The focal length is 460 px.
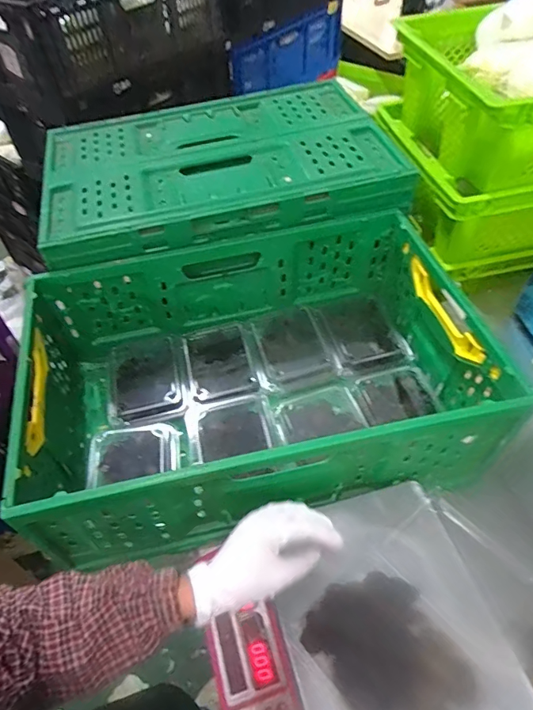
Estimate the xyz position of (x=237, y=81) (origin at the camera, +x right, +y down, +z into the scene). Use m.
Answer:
(-0.093, -0.833, 1.464)

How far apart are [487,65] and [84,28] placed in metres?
0.833

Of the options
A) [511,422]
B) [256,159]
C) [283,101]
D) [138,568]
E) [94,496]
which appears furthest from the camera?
[283,101]

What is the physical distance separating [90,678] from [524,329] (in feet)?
2.899

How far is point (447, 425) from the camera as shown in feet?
1.746

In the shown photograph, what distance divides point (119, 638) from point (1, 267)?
1.920m

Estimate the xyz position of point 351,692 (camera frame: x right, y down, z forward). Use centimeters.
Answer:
(8.3, 33.2, 43.2)

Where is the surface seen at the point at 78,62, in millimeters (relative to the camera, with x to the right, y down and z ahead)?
(-427, -658, 1067)

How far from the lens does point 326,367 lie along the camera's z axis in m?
0.783

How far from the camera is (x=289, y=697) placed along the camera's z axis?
45.8cm

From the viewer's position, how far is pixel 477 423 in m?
0.545

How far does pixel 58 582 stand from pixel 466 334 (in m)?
0.577

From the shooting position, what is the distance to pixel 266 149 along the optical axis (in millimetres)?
840

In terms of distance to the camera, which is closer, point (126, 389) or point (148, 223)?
point (148, 223)

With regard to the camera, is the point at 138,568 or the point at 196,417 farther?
the point at 196,417

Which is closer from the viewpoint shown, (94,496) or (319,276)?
(94,496)

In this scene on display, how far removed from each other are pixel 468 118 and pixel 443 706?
2.756ft

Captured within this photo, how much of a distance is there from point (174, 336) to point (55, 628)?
0.541 metres

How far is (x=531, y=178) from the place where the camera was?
85.2cm

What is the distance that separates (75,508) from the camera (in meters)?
0.470

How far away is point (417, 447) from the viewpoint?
554mm

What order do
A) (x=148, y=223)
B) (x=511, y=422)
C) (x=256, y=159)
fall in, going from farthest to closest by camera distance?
1. (x=256, y=159)
2. (x=148, y=223)
3. (x=511, y=422)

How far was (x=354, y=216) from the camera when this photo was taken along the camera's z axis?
779 mm
